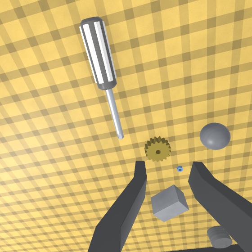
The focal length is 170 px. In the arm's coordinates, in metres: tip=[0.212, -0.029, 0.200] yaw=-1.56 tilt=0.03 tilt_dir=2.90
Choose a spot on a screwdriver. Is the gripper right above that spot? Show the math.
Screwdriver: at (101, 62)
Where the gripper would land: (147, 103)
Gap right in the picture: about -0.060 m
Gap up in the picture: about 0.059 m
Picture right, in the arm's axes = (cos(yaw), sin(yaw)) = (cos(-1.56), sin(-1.56)) = (0.011, -1.000)
Picture up, in the arm's axes = (-sin(yaw), cos(yaw)) = (1.000, 0.011)
Move = gap right * picture right + gap up * picture up = -0.060 * (0.011, -1.000) + 0.059 * (1.000, 0.011) = (0.058, 0.061) m
New position = tip + move = (0.212, -0.029) + (0.058, 0.061) = (0.270, 0.032) m
Distance to move = sqrt(0.058^2 + 0.061^2) = 0.084 m
Lined up (within 0.02 m)? 0.084 >= 0.02, so no
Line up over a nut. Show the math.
Nut: at (180, 169)
Where the gripper would land: (147, 103)
Gap right in the picture: about 0.069 m
Gap up in the picture: about -0.125 m
Picture right, in the arm's axes = (cos(yaw), sin(yaw)) = (cos(-1.56), sin(-1.56)) = (0.011, -1.000)
Picture up, in the arm's axes = (-sin(yaw), cos(yaw)) = (1.000, 0.011)
Move = gap right * picture right + gap up * picture up = 0.069 * (0.011, -1.000) + (-0.125) * (1.000, 0.011) = (-0.124, -0.070) m
New position = tip + move = (0.212, -0.029) + (-0.124, -0.070) = (0.088, -0.099) m
Distance to move = sqrt((-0.124)^2 + (-0.070)^2) = 0.142 m
Lined up already (within 0.02 m)? 0.142 >= 0.02, so no
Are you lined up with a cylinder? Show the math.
Cylinder: at (219, 237)
Where the gripper would land: (147, 103)
Gap right in the picture: about 0.180 m
Gap up in the picture: about -0.300 m
Picture right, in the arm's axes = (cos(yaw), sin(yaw)) = (cos(-1.56), sin(-1.56)) = (0.011, -1.000)
Picture up, in the arm's axes = (-sin(yaw), cos(yaw)) = (1.000, 0.011)
Move = gap right * picture right + gap up * picture up = 0.180 * (0.011, -1.000) + (-0.300) * (1.000, 0.011) = (-0.298, -0.183) m
New position = tip + move = (0.212, -0.029) + (-0.298, -0.183) = (-0.086, -0.212) m
Distance to move = sqrt((-0.298)^2 + (-0.183)^2) = 0.350 m
Lined up (within 0.02 m)? 0.350 >= 0.02, so no
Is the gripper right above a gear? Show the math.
Gear: at (156, 146)
Where the gripper would land: (147, 103)
Gap right in the picture: about 0.017 m
Gap up in the picture: about -0.064 m
Picture right, in the arm's axes = (cos(yaw), sin(yaw)) = (cos(-1.56), sin(-1.56)) = (0.011, -1.000)
Picture up, in the arm's axes = (-sin(yaw), cos(yaw)) = (1.000, 0.011)
Move = gap right * picture right + gap up * picture up = 0.017 * (0.011, -1.000) + (-0.064) * (1.000, 0.011) = (-0.064, -0.018) m
New position = tip + move = (0.212, -0.029) + (-0.064, -0.018) = (0.148, -0.047) m
Distance to move = sqrt((-0.064)^2 + (-0.018)^2) = 0.066 m
Lined up (within 0.02 m)? 0.066 >= 0.02, so no
